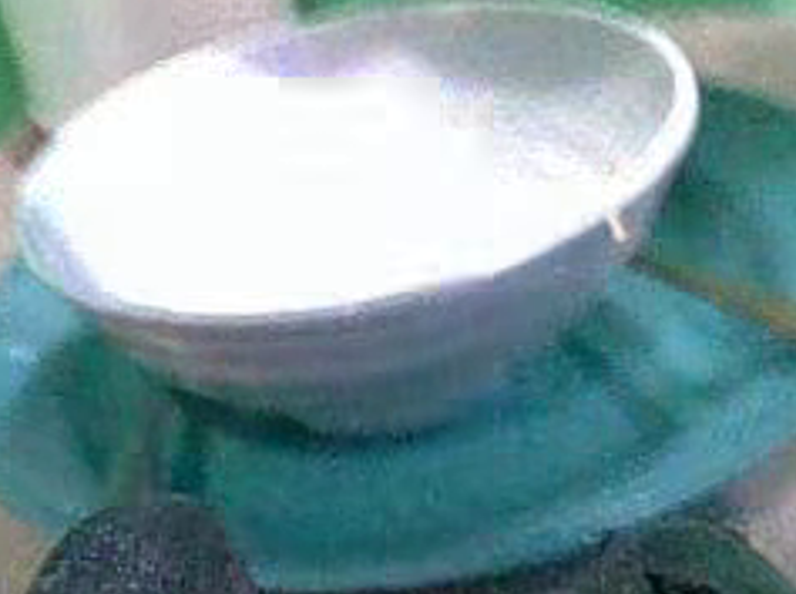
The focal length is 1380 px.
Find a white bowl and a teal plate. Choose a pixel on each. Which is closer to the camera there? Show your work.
White bowl: pixel (334, 216), depth ≈ 36.0 cm
Teal plate: pixel (663, 394), depth ≈ 29.4 cm
Comparison: 29.4 < 36.0
Answer: teal plate
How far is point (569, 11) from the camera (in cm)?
34.2
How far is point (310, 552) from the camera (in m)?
0.280
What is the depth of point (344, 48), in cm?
36.7
